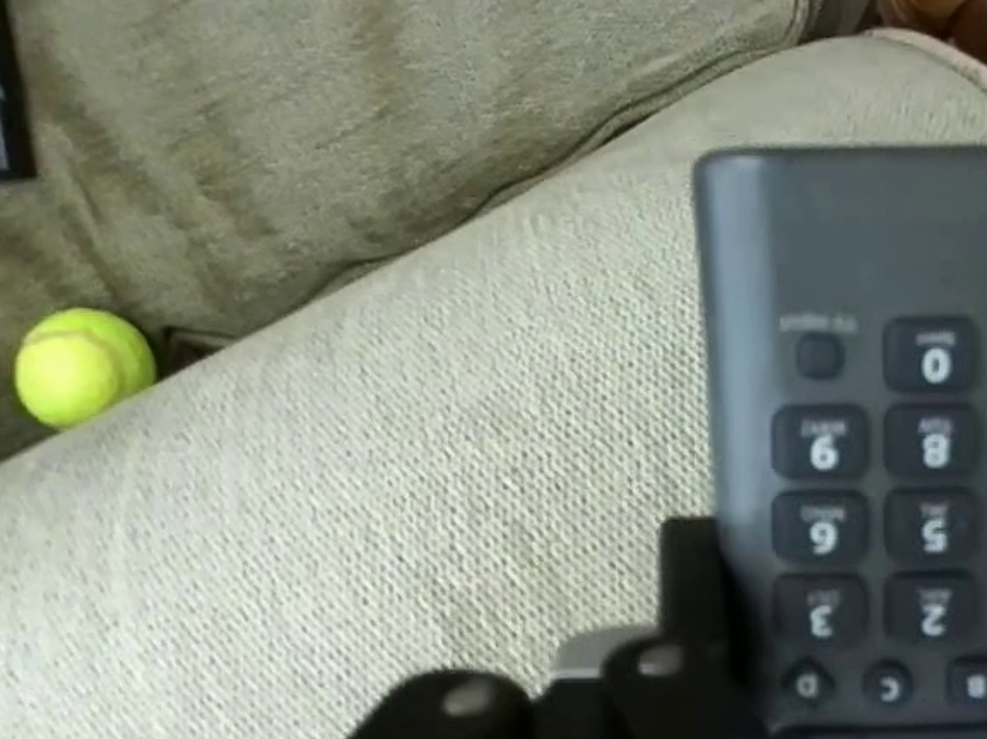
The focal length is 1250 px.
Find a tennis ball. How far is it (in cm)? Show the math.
Location: (86, 365)
Edges: (18, 394), (139, 330)
Size in pixels = √((139 − 18)² + (394 − 330)²) = 137 px
True size ≈ 6.4 cm
Distance from the camera = focal length × true size / size in pixels = 1250 × 6.4 / 137 = 58.4 cm
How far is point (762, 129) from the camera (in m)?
0.45
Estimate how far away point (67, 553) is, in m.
0.42
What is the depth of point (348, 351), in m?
0.43
